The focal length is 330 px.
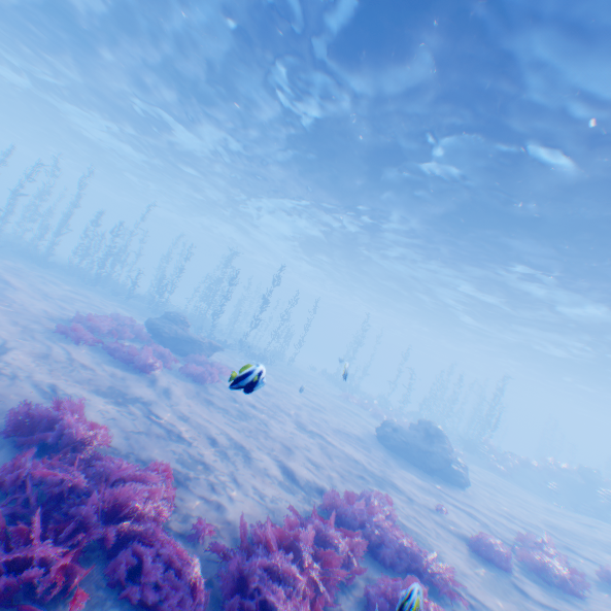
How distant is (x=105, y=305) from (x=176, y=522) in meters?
18.9

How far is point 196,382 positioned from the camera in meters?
13.3

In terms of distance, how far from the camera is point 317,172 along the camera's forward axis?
1977 cm

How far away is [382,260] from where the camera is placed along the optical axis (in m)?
30.0

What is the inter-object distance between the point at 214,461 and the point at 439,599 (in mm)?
5356

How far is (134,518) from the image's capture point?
4553 millimetres

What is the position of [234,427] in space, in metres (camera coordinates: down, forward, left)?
(3.85, 10.45, 2.25)

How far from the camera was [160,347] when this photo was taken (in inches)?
555

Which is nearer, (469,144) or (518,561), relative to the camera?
(518,561)

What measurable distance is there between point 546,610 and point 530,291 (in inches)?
766

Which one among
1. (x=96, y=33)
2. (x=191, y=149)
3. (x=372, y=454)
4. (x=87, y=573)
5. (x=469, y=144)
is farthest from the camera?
(x=191, y=149)

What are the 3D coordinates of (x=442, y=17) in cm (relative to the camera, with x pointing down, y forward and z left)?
(-764, 873, -363)

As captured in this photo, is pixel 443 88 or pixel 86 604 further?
pixel 443 88

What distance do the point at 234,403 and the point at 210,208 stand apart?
32.7m

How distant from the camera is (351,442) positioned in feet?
50.1

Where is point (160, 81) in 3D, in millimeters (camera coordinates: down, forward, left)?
(-12157, 17862, 7898)

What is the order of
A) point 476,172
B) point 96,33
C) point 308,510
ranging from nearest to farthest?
1. point 308,510
2. point 476,172
3. point 96,33

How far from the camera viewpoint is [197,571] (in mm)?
4050

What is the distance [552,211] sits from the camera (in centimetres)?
1402

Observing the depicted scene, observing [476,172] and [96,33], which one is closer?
[476,172]

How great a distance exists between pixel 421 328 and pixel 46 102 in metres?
53.8

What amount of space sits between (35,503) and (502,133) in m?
15.2

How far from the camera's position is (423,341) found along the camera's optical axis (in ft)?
224
